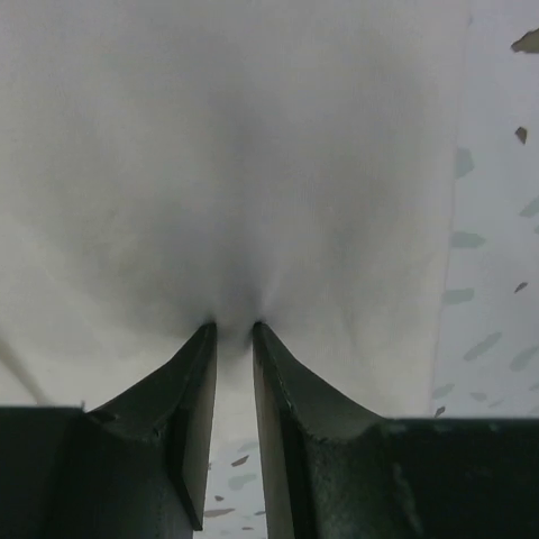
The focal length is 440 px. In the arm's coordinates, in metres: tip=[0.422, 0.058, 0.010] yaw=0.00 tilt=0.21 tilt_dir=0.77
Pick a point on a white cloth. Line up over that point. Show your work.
White cloth: pixel (102, 176)
Going straight down, the gripper lands at: (230, 329)
Gap right in the image ~ -0.031 m
Gap up in the image ~ 0.060 m
Image right, in the arm's axes = (cos(yaw), sin(yaw)) = (cos(0.00), sin(0.00)) = (1.000, 0.000)
Image up, in the arm's axes = (-sin(yaw), cos(yaw)) = (0.000, 1.000)
Move = gap right * image right + gap up * image up = -0.031 * (1.000, 0.000) + 0.060 * (0.000, 1.000) = (-0.031, 0.060) m
New position = tip + move = (0.422, 0.058) + (-0.031, 0.060) = (0.391, 0.118) m
Distance to move = sqrt((-0.031)**2 + 0.060**2) = 0.068 m
Already lined up (within 0.02 m)? 0.068 >= 0.02, so no
